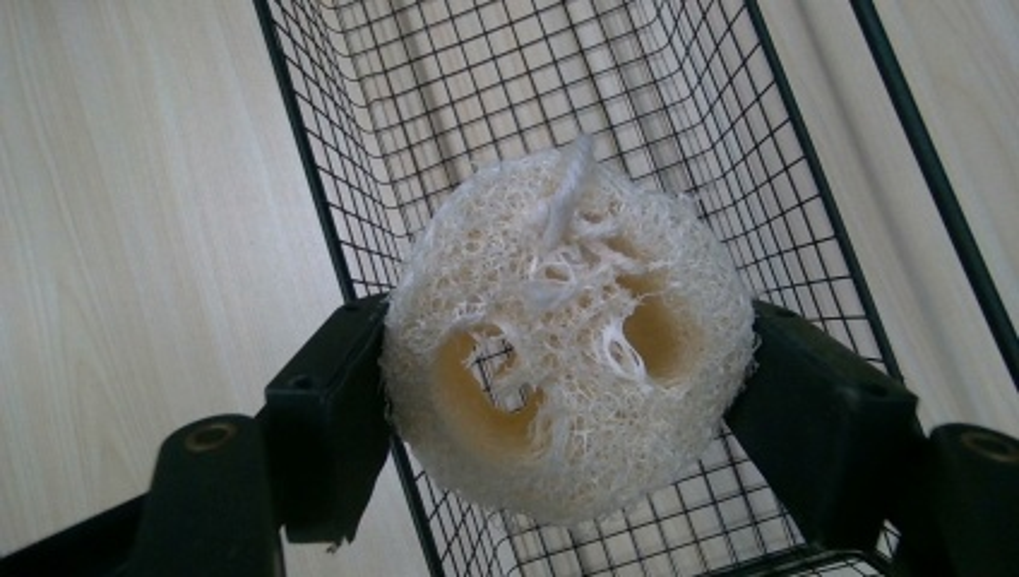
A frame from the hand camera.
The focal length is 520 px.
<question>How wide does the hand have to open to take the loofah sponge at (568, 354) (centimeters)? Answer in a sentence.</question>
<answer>The physical width of the loofah sponge at (568, 354) comes out to 5.1cm.</answer>
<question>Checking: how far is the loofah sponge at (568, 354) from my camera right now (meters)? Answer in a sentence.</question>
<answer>The depth of the loofah sponge at (568, 354) is 0.072m.</answer>
